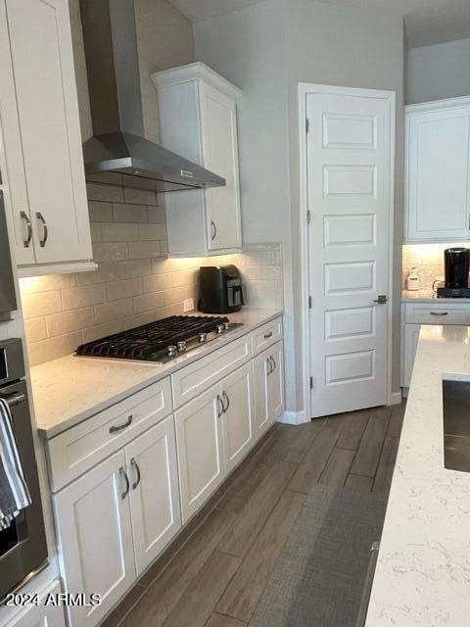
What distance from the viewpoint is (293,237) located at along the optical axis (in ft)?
10.6

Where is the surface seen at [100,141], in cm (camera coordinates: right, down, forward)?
(-67, -86, 219)

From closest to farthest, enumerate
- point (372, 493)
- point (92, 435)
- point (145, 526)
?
point (92, 435) → point (145, 526) → point (372, 493)

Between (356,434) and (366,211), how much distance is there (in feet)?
5.53

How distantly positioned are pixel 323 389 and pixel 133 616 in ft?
7.02

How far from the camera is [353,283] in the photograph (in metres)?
3.43

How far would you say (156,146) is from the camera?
2.28 meters

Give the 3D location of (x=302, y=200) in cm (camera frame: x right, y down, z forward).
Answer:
(49, -83, 322)

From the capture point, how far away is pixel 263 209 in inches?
129

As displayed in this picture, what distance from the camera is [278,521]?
229cm

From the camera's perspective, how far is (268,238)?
10.8 ft

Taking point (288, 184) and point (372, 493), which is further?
point (288, 184)

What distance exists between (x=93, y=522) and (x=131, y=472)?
0.23 metres

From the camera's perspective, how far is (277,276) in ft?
10.9

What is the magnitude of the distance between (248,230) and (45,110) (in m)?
1.87

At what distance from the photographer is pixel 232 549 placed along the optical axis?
6.93 ft

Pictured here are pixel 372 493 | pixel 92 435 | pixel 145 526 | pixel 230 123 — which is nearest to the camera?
pixel 92 435

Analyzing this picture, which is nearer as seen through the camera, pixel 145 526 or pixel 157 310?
pixel 145 526

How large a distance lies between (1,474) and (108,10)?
2221 mm

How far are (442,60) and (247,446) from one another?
3.66 metres

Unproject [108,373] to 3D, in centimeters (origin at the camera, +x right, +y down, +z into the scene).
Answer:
(-54, 26, 187)

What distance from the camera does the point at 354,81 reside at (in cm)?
321
